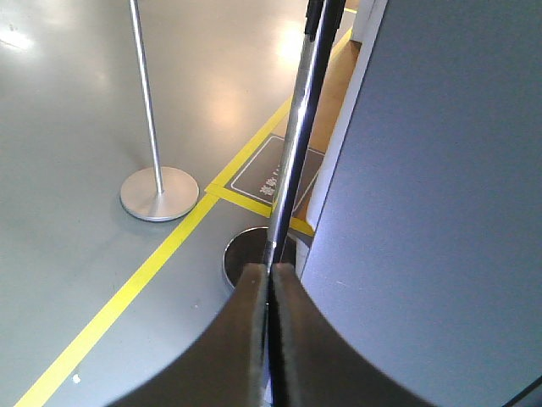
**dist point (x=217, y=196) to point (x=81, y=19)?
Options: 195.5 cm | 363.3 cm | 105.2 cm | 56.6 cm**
195.5 cm

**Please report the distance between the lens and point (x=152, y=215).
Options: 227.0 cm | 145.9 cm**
145.9 cm

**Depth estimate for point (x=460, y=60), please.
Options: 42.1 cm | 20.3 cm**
42.1 cm

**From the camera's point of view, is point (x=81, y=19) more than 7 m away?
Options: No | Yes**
No

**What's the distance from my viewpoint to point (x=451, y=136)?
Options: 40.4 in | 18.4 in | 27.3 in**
18.4 in

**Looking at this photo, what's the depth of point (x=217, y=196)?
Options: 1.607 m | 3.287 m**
1.607 m

